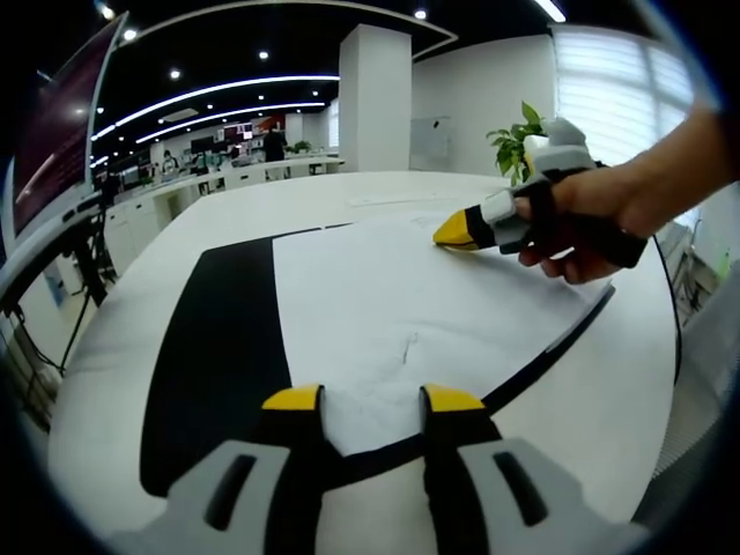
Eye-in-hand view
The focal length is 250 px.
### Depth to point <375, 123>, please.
~242.1 centimeters

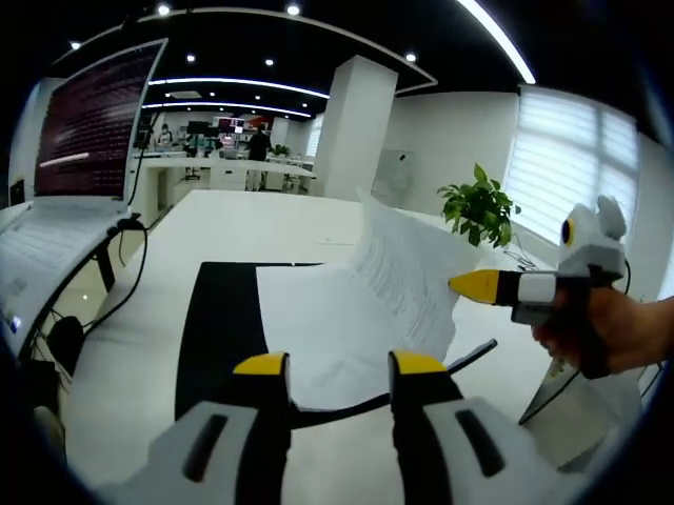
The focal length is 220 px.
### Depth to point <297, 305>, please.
~32.3 centimeters

